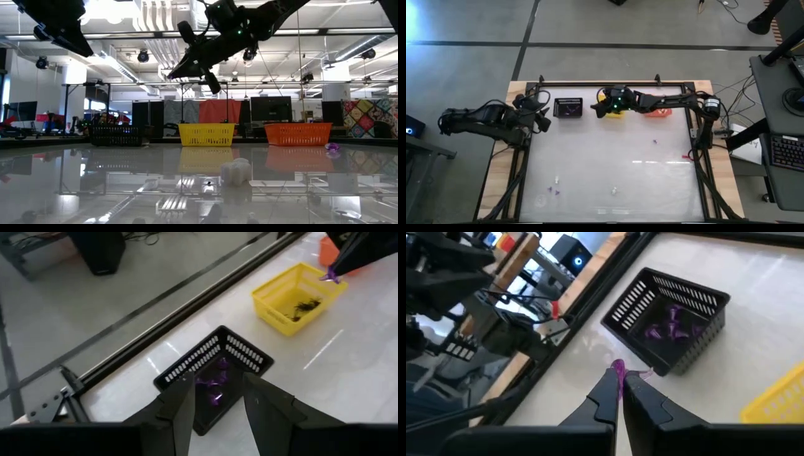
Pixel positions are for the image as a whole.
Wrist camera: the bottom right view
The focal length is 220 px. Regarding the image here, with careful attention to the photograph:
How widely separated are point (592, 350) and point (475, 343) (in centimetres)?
146.1

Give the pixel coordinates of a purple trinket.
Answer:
(618, 367)

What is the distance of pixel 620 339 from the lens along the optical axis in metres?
0.305

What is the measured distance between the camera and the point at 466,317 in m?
1.376

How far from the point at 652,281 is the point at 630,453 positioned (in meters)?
0.253

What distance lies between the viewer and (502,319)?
40.6 centimetres

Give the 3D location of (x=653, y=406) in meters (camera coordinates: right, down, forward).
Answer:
(0.015, 0.020, 0.069)

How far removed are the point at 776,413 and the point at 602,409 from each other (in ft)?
0.603

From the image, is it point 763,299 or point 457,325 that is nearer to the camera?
point 763,299

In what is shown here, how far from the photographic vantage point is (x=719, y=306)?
224mm

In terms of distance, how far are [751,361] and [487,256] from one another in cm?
31.0

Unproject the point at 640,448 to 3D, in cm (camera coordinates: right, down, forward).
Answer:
(1.3, 3.7, 7.6)

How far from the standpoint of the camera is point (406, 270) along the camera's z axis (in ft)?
0.681

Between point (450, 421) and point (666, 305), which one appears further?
point (450, 421)

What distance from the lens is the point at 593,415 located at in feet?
0.206

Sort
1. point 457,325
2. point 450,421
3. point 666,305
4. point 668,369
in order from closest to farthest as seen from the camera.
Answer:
point 668,369
point 666,305
point 450,421
point 457,325

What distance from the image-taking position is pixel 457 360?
1852 mm

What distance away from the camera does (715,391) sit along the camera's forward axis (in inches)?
9.56
